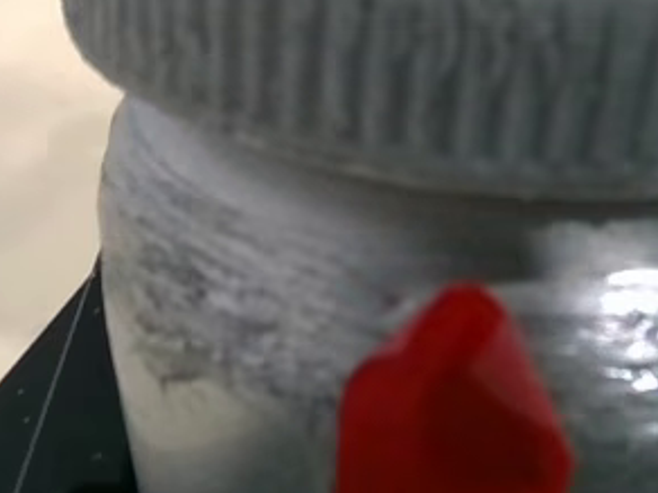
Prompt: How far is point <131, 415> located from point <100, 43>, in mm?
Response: Roughly 26 mm

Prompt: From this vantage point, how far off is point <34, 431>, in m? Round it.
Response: Roughly 0.06 m

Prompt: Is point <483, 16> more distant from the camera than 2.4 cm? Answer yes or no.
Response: Yes

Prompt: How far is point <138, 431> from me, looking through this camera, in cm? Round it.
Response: Roughly 6 cm

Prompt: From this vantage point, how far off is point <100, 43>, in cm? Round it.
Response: Roughly 6 cm

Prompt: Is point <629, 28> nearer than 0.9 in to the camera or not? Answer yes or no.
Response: No

